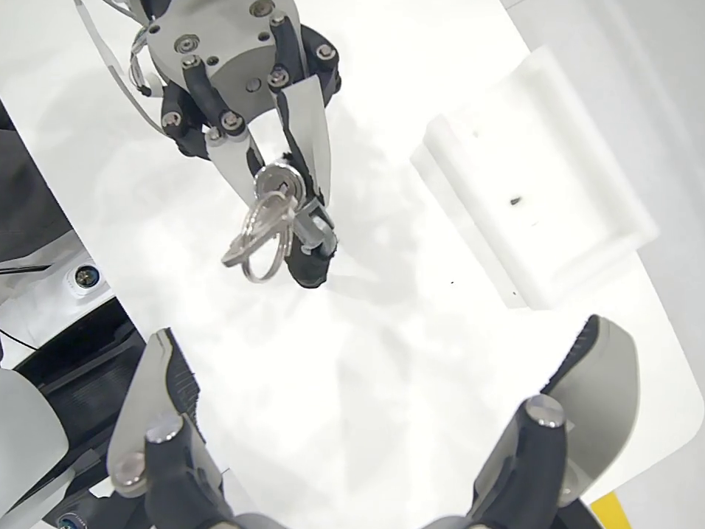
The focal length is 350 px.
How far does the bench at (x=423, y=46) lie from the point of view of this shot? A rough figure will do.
approximately 41 cm
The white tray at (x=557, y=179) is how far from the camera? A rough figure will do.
approximately 42 cm
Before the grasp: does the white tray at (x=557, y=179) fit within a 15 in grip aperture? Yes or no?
yes
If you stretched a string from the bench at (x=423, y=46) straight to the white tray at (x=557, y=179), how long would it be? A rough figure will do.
approximately 23 cm
